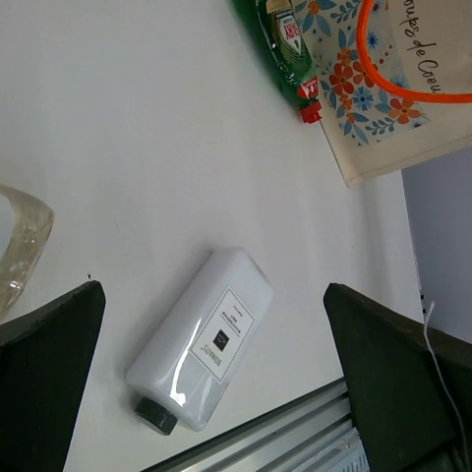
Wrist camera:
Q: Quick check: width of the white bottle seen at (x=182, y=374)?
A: ~7.9cm
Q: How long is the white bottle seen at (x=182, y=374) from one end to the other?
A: ~17.6cm
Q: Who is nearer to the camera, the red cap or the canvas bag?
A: the canvas bag
